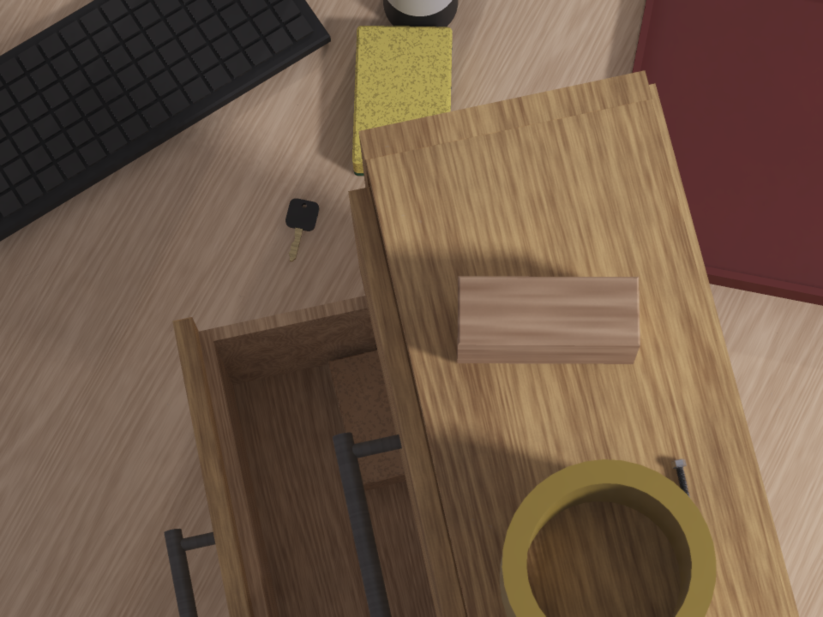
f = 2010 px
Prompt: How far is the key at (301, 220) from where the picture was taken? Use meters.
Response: 1.56 metres

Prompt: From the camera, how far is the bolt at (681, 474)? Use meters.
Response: 0.98 metres

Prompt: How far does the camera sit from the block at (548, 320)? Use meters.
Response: 0.97 metres

